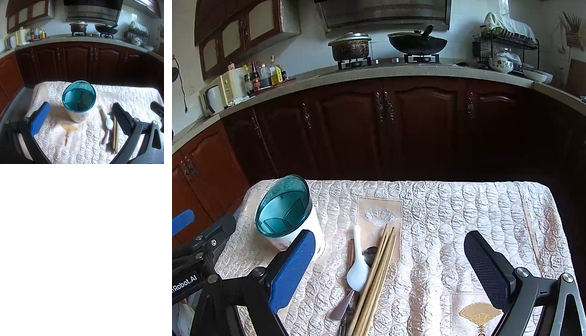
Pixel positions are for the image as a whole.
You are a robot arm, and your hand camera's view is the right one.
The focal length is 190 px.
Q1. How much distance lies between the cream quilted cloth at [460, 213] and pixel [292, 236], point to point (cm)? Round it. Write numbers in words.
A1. thirty-three centimetres

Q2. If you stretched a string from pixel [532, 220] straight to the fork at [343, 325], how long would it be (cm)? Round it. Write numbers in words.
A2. forty-three centimetres

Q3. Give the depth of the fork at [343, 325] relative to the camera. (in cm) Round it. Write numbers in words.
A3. twenty-two centimetres

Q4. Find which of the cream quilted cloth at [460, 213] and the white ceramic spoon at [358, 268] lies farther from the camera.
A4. the cream quilted cloth

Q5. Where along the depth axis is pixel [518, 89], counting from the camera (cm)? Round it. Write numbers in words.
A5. seventy centimetres

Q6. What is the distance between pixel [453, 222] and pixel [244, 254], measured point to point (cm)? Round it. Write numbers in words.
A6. fifty centimetres

